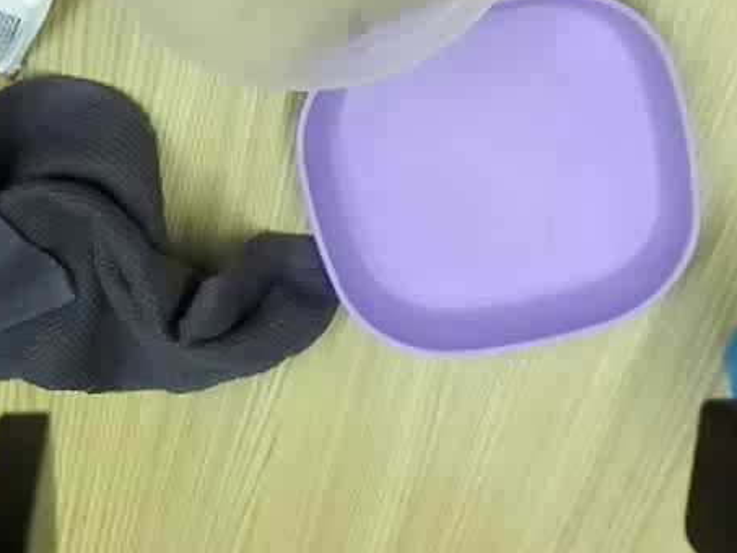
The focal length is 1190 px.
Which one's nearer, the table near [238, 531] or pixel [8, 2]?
pixel [8, 2]
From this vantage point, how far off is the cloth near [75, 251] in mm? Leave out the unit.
634
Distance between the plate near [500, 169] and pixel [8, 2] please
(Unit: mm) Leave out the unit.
267
